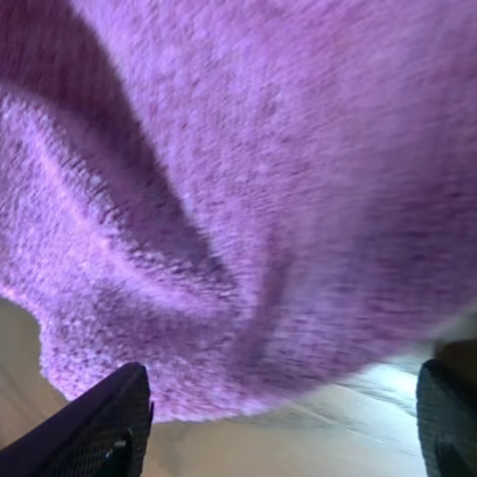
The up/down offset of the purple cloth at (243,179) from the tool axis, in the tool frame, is 36 millimetres up.
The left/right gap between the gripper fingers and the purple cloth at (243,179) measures 10 millimetres left.
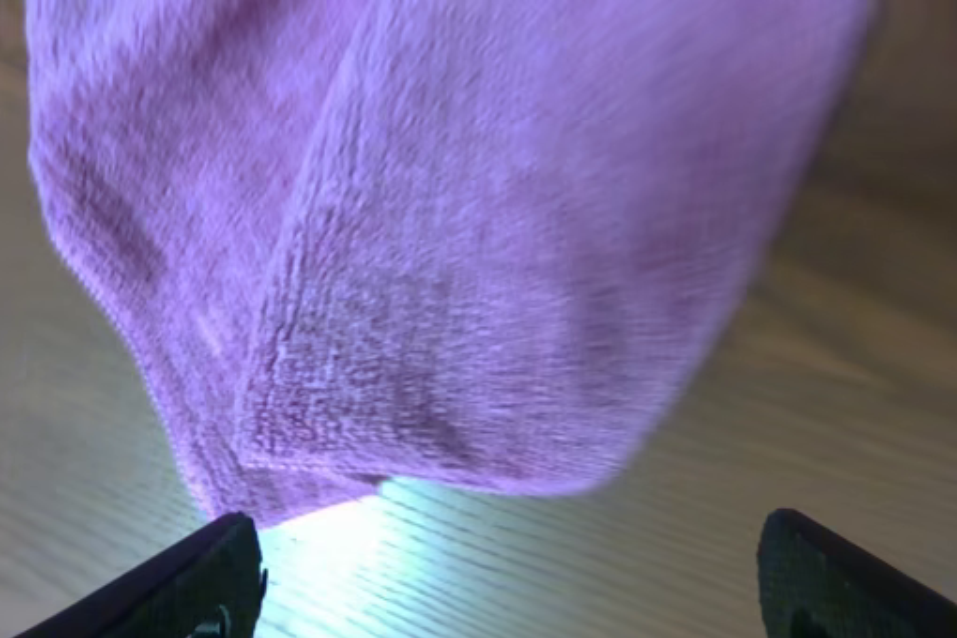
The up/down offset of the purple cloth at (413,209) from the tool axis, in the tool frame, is 27 millimetres up.
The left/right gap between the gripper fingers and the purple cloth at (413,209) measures 28 millimetres left.
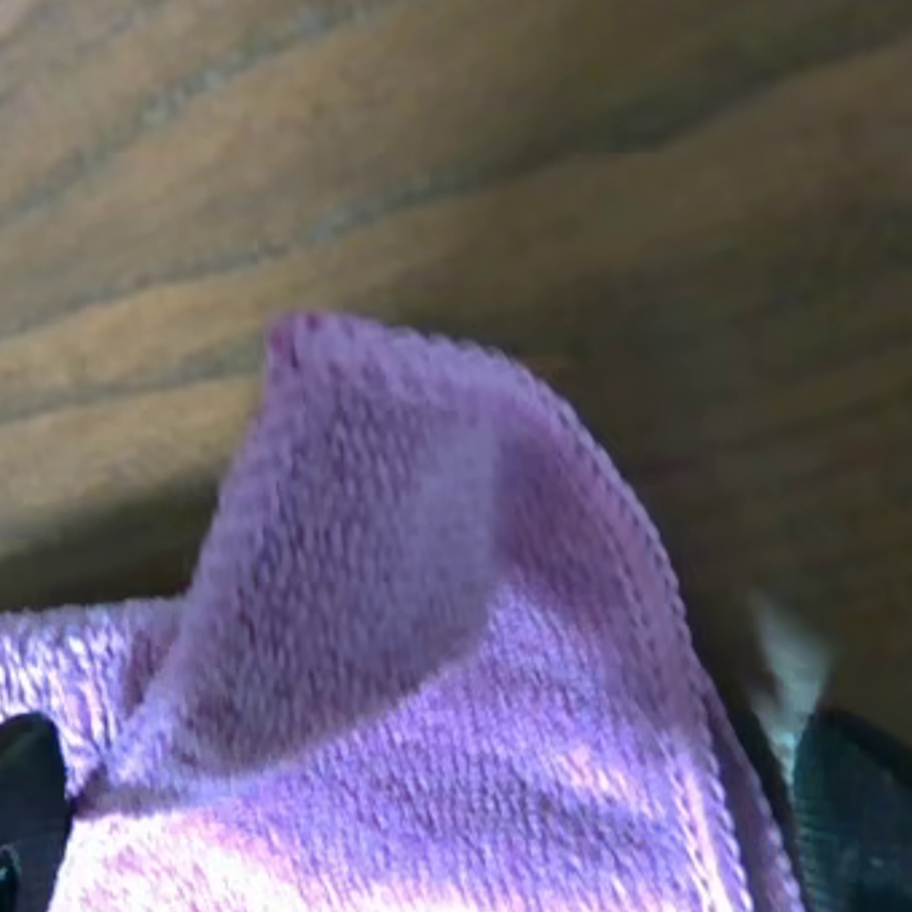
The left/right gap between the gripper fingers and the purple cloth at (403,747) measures 2 millimetres left.
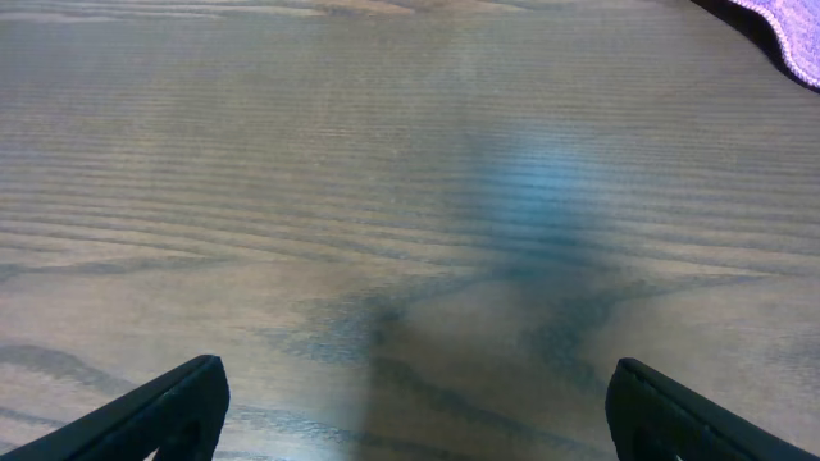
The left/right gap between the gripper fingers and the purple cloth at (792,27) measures 219 millimetres right.
